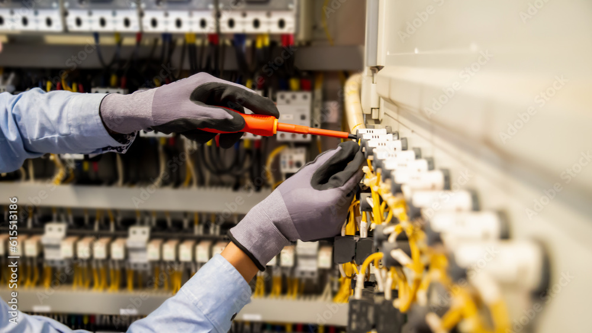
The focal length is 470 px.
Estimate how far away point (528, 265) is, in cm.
27.1
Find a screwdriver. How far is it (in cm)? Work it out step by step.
Position in the image: (276, 126)
Opposite edges: (200, 129), (355, 136)
Span in pixels = √((355 - 200)² + (136 - 129)²) = 155 px
Physical span ≈ 18.9 cm
Distance = focal length × physical span / span in pixels = 470 × 18.9 / 155 = 57.3 cm
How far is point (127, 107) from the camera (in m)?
0.61
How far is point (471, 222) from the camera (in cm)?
29.2
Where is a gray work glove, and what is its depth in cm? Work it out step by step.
Position in the image: (185, 108)
Opposite edges: (100, 112), (274, 106)
Span in pixels = √((274 - 100)² + (112 - 106)²) = 174 px
Physical span ≈ 22.1 cm
Distance = focal length × physical span / span in pixels = 470 × 22.1 / 174 = 59.7 cm
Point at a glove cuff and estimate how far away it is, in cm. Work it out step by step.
Position in the image: (258, 236)
Opposite edges: (247, 213), (270, 259)
Span in pixels = √((270 - 247)² + (259 - 213)²) = 51 px
Physical span ≈ 6.1 cm
Distance = focal length × physical span / span in pixels = 470 × 6.1 / 51 = 56.2 cm
